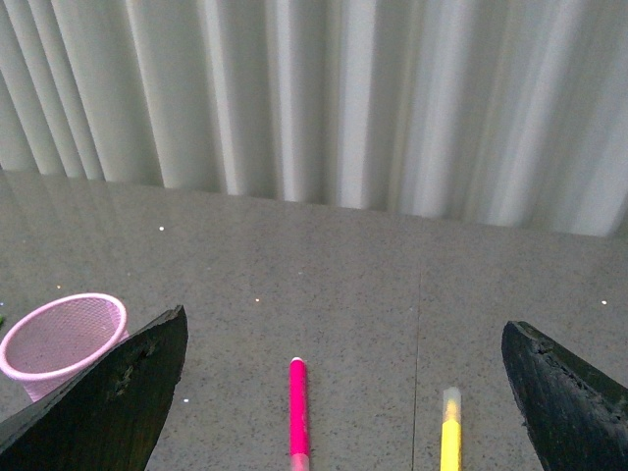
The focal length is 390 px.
Prompt: Would it be a mistake to describe the yellow marker at (452, 399) as being to the right of the pink pen at (299, 444) in this photo?
(A) no
(B) yes
Response: (A)

Prompt: Which way would you flick the yellow marker at (452, 399), left or right from the camera's view, to shrink its gap to the pink pen at (299, 444)?
(A) right
(B) left
Response: (B)

